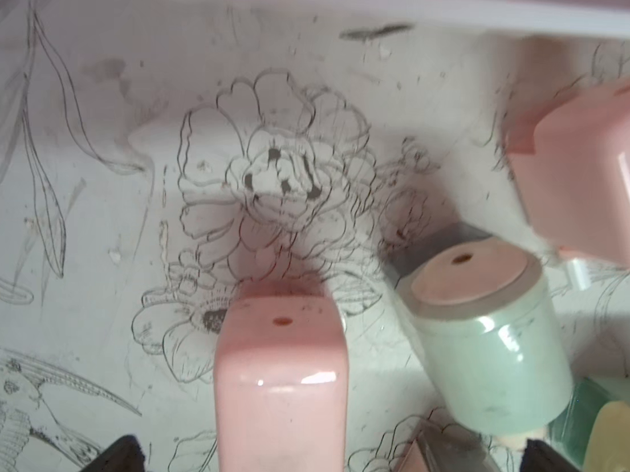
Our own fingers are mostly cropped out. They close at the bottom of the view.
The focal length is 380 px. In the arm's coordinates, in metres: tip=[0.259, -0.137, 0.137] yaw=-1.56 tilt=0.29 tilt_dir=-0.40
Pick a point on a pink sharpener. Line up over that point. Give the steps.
Pink sharpener: at (281, 400)
Where the gripper would land: (316, 351)
Gap right in the picture ≈ -0.014 m
Gap up in the picture ≈ -0.018 m
Picture right, in the arm's axes = (cos(yaw), sin(yaw)) = (cos(-1.56), sin(-1.56)) = (0.011, -1.000)
Picture up, in the arm's axes = (-sin(yaw), cos(yaw)) = (1.000, 0.011)
Move = gap right × picture right + gap up × picture up = -0.014 × (0.011, -1.000) + (-0.018) × (1.000, 0.011) = (-0.018, 0.014) m
Target = tip + move = (0.259, -0.137) + (-0.018, 0.014) = (0.241, -0.123) m
Distance to move = √((-0.018)² + 0.014²) = 0.023 m
Lined up already (within 0.02 m)? 0.023 ≥ 0.02, so no
